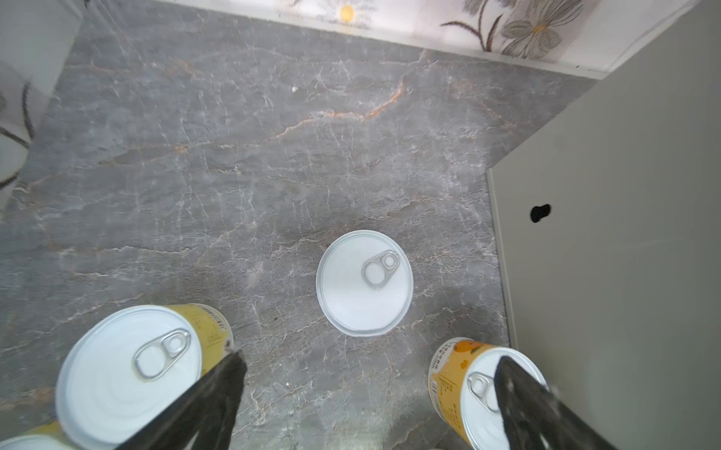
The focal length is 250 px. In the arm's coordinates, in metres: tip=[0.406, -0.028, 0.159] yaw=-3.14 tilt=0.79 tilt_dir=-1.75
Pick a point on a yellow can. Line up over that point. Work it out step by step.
Yellow can: at (464, 363)
Spot straight below the gripper: (336, 332)
Error right in the image ≈ 0.097 m
Error up in the image ≈ -0.018 m
Image right, in the arm's axes = (cos(yaw), sin(yaw)) = (cos(-3.14), sin(-3.14)) = (-1.000, -0.002)
Image up, in the arm's axes = (-sin(yaw), cos(yaw)) = (0.002, -1.000)
Move = error right · image right + error up · image up = 0.097 · (-1.000, -0.002) + (-0.018) · (0.002, -1.000) = (-0.097, 0.018) m
Goal = tip + move = (0.406, -0.028) + (-0.097, 0.018) = (0.309, -0.010) m
Length of the move = √((-0.097)² + 0.018²) = 0.099 m
Lined up before moving (within 0.02 m)? 0.099 ≥ 0.02, so no
